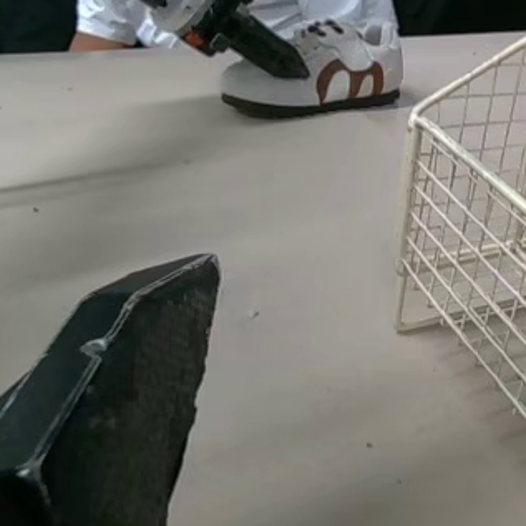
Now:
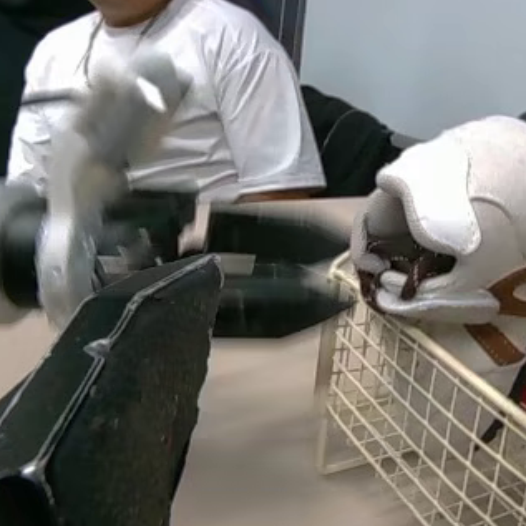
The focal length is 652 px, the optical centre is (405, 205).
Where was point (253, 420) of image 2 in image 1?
[326, 272]
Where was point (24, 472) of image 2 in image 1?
on the gripper
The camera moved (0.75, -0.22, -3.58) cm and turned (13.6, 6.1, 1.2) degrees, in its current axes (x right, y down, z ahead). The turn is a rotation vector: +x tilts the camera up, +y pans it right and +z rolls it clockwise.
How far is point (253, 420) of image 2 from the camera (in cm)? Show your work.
Same point in image 1: (326, 272)
Lens distortion: small
With the camera's turn undone = (326, 272) rotated by (-13.6, -6.1, -1.2) degrees = (251, 441)
Parallax in y = 441 - 420 = 21 px
Pixels from centre = 441 - 205 = 236 px
Depth = (focal length * move down - pixels from centre * move ahead) / parallax = (652 * (-0.22) - 236 * (-3.58)) / 21 = (-143.44 - (-844.88)) / 21 = 701.44 / 21 = 33.4 cm
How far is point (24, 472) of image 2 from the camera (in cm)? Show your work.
Same point in image 1: it moves with the camera, so can't triangulate
Estimated depth ≈ 5.5 cm
